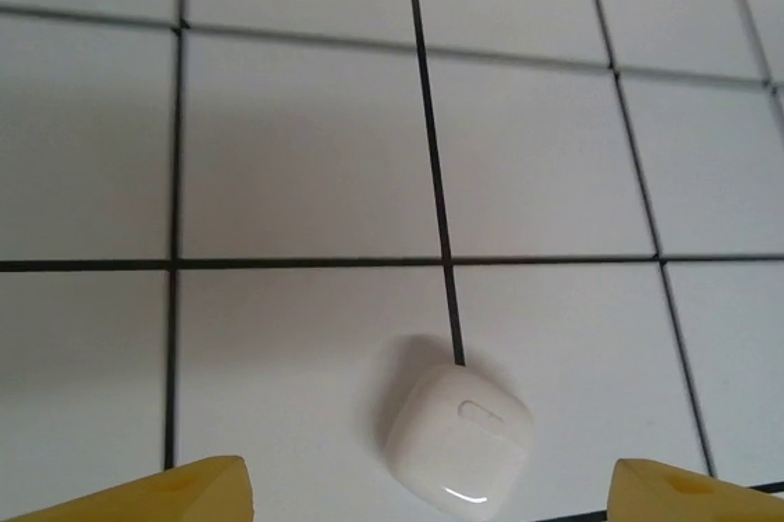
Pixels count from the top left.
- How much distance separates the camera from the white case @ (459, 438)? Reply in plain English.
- The camera sees the white case @ (459, 438) at a depth of 179 millimeters.
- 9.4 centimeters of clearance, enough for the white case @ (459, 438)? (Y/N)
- Y
